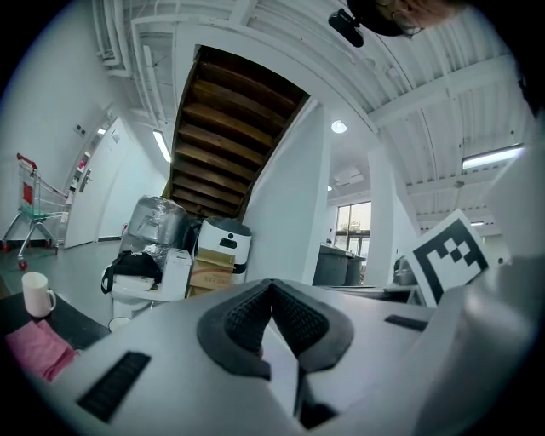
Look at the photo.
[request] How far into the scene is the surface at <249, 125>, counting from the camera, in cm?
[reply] approx. 134.7 cm
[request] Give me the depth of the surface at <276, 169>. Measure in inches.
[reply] approx. 64.9 in
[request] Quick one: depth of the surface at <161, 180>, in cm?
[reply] approx. 333.5 cm
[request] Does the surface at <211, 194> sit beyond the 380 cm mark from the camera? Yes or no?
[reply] no
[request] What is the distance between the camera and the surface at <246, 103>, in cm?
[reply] approx. 111.2 cm
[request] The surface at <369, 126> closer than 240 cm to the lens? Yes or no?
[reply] yes
